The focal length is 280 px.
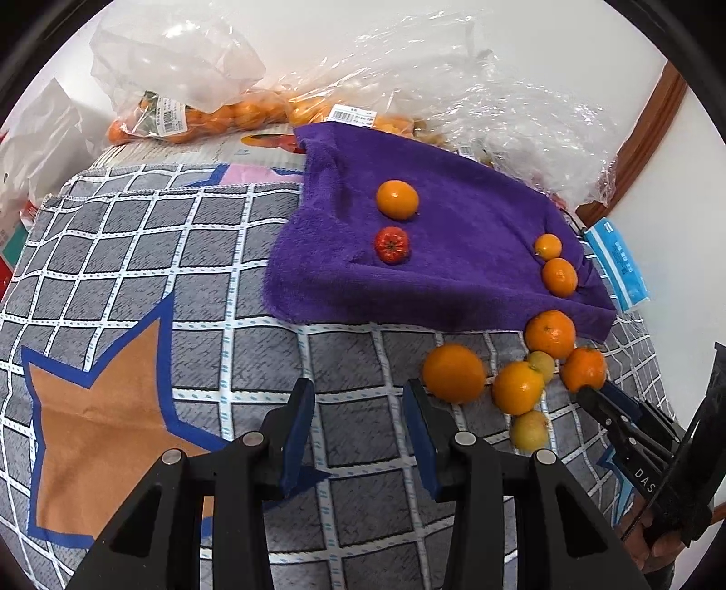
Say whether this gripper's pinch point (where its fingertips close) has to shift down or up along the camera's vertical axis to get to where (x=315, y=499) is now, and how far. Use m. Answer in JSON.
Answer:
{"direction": "down", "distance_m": 0.046}

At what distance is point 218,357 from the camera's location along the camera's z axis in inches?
4.86

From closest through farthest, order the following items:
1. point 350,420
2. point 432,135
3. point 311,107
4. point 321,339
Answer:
point 350,420 → point 321,339 → point 311,107 → point 432,135

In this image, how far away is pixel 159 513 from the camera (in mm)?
41

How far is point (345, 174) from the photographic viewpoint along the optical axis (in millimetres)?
222

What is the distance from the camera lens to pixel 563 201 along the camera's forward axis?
36.9cm

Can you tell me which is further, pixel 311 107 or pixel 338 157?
pixel 311 107

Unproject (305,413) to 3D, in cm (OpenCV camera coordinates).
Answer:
(-1.9, 3.6, 9.6)

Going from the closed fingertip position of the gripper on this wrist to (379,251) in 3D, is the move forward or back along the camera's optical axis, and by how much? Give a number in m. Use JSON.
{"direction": "forward", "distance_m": 0.049}

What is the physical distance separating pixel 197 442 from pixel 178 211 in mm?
164

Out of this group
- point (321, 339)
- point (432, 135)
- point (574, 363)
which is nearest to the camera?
point (321, 339)

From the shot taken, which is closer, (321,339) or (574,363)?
(321,339)

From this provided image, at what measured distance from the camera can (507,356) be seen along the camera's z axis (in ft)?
0.590

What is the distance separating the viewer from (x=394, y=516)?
4.15 inches

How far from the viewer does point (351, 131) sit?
0.237 m

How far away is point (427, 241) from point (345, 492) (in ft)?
0.608

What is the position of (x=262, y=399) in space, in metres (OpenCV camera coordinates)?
(-0.044, 0.039, 0.119)

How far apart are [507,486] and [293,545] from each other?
0.295 ft

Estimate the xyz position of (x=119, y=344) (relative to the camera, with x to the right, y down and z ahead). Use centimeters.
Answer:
(-12.9, 1.6, 10.8)

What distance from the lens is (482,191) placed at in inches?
11.75

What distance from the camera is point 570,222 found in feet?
1.196

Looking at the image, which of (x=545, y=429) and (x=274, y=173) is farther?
(x=274, y=173)

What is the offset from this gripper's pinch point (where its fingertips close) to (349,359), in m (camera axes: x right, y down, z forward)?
(-0.004, -0.012, 0.015)

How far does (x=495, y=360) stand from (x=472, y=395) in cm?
5.0

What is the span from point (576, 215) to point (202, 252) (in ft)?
2.422

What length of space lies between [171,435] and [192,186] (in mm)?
191

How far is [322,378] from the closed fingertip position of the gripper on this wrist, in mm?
19
